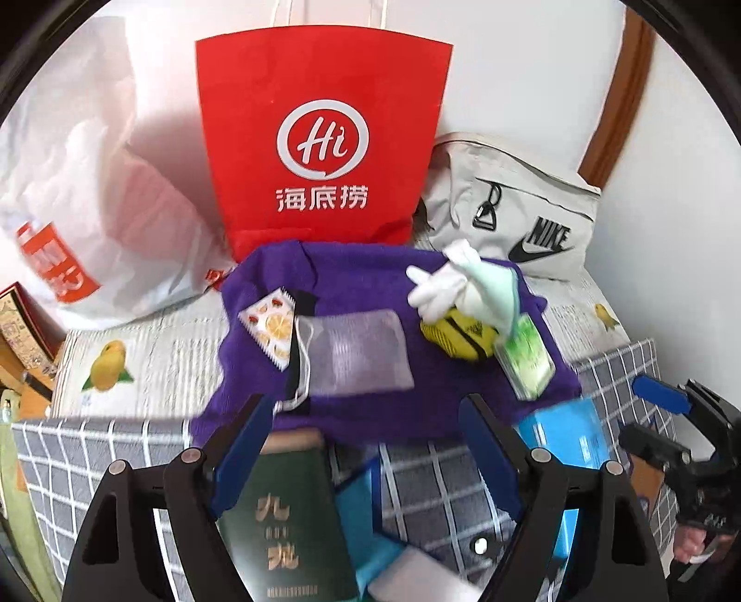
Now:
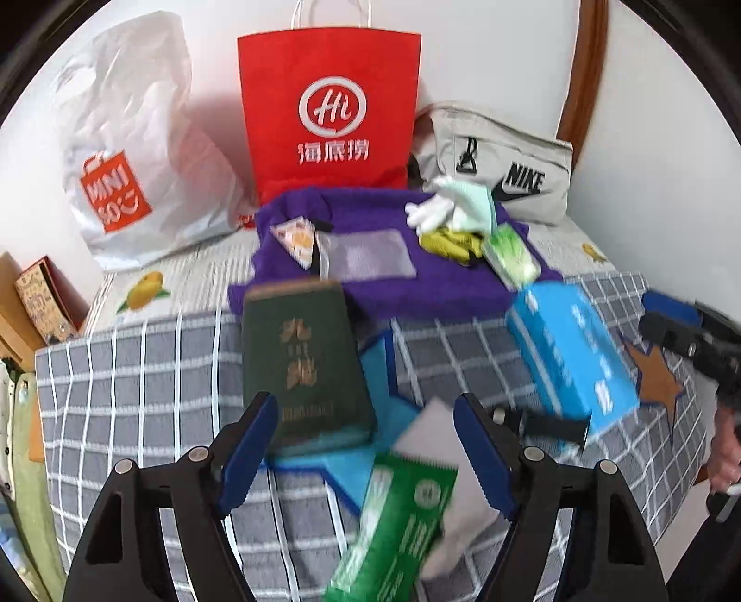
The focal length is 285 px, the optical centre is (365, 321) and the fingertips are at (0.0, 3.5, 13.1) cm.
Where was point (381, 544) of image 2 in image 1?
out of view
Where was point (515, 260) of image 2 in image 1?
[529, 364]
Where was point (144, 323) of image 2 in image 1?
[110, 425]
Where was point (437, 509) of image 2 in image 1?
out of view
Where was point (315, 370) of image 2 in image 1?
[297, 555]
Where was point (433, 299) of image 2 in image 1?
[430, 421]
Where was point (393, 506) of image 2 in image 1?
out of view
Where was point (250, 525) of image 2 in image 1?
out of view
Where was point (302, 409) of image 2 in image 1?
[286, 590]
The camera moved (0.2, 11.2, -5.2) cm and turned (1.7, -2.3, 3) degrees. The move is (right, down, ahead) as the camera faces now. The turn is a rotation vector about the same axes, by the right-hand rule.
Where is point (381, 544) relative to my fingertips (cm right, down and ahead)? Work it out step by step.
Match in image 1: out of view, so can't triangulate
Estimated depth ≈ 14.3 cm
Right of the camera ≈ 1.0 cm
Down from the camera ≈ 14.4 cm
Offset = (right, down, depth) - fingertips = (1.0, 14.4, 14.3) - (0.0, 3.5, 13.1) = (1.0, 10.9, 1.2) cm
Between the fingers? no
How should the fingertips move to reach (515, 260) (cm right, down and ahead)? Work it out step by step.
Match in image 1: (529, 364)
Lens distortion: too large to triangulate
Estimated depth ≈ 28.9 cm
Right of the camera ≈ 17.2 cm
Down from the camera ≈ -7.1 cm
Offset = (right, down, depth) - fingertips = (17.2, -7.1, 28.9) - (0.0, 3.5, 13.1) = (17.2, -10.6, 15.8) cm
Between the fingers? no
